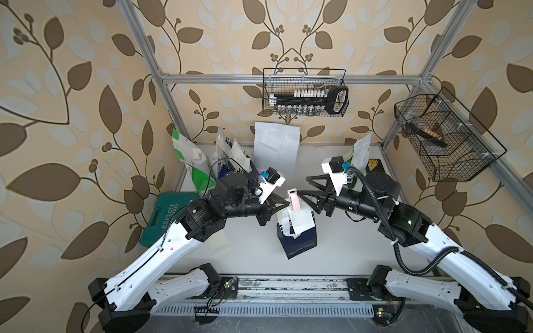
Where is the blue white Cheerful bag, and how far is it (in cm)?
(223, 148), 91.7 cm
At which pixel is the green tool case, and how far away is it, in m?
(168, 205), 0.924 m
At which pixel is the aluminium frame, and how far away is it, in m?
(427, 80), 0.898 m
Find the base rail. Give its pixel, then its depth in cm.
(257, 295), 74.0 cm
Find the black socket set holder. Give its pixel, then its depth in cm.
(332, 99), 84.8 cm
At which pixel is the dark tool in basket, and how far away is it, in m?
(424, 129), 0.762 m
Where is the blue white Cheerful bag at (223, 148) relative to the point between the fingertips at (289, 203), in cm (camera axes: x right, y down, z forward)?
-27.0, -18.8, 31.3
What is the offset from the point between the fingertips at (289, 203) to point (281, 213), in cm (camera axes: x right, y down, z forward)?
-2.3, 3.2, 0.9
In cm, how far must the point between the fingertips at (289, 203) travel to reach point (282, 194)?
4.1
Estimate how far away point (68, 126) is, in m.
0.550
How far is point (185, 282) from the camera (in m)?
0.576
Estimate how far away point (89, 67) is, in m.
0.614
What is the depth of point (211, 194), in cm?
47.9
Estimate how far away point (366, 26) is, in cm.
78.7
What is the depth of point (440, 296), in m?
0.500
